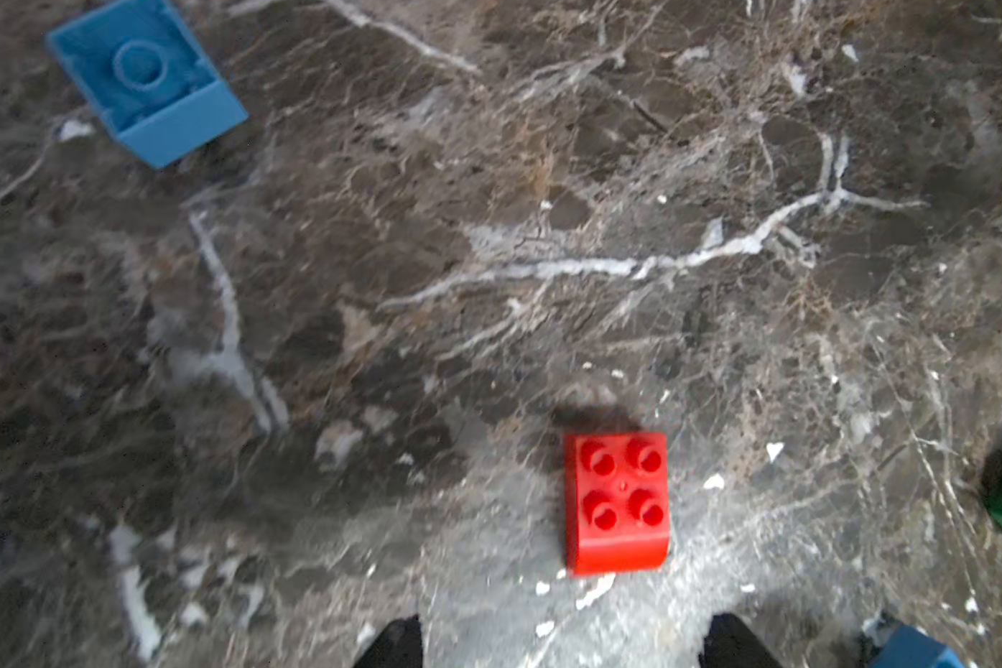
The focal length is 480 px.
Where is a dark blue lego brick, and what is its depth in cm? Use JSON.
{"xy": [140, 67], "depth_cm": 13.8}
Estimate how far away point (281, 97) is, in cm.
16.3
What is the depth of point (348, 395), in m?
0.162
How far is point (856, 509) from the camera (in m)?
0.198
